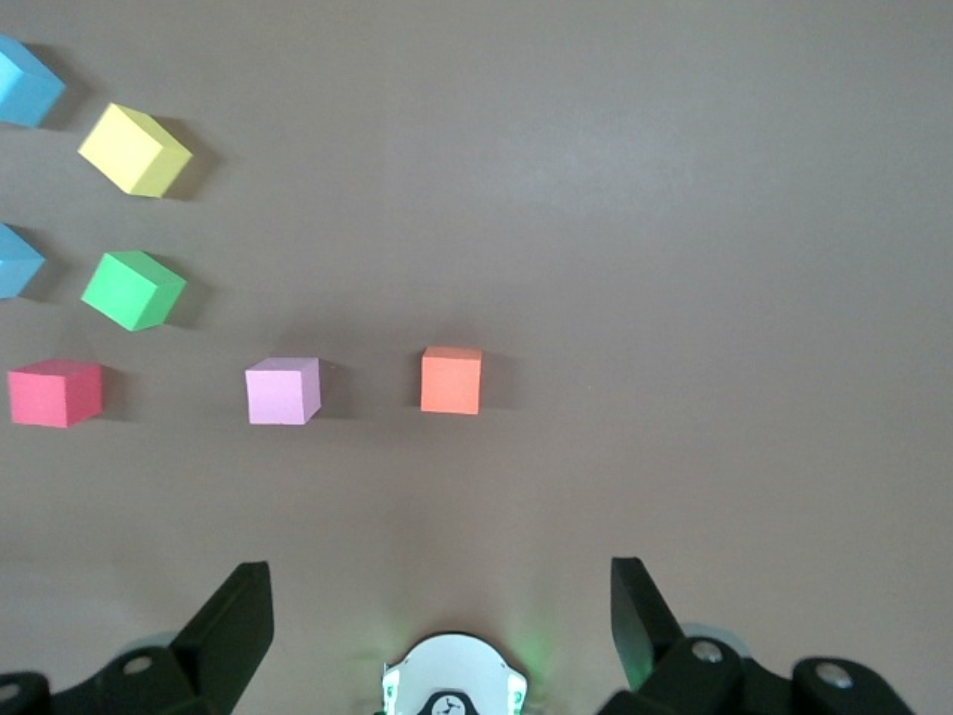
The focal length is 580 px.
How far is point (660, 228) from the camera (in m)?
0.628
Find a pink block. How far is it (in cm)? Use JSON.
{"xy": [54, 393], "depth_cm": 62.1}
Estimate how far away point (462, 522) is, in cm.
71.3
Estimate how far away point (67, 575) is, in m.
0.745
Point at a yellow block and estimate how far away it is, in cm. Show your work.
Pixel: (140, 157)
Endpoints: (112, 180), (156, 122)
Size in the image = sqrt((156 - 112)^2 + (180 - 122)^2) = 73 px
True size ≈ 7.5 cm
Depth = focal length * true size / size in the image = 580 * 7.5 / 73 = 59.6 cm
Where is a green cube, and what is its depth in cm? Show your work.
Pixel: (134, 289)
Endpoints: (113, 319), (152, 259)
Size in the image = sqrt((152 - 113)^2 + (319 - 259)^2) = 72 px
True size ≈ 7.7 cm
Depth = focal length * true size / size in the image = 580 * 7.7 / 72 = 62.0 cm
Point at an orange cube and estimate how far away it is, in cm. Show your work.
Pixel: (451, 368)
Endpoints: (422, 378), (479, 382)
Size in the image = sqrt((479 - 422)^2 + (382 - 378)^2) = 57 px
True size ≈ 6.0 cm
Depth = focal length * true size / size in the image = 580 * 6.0 / 57 = 61.1 cm
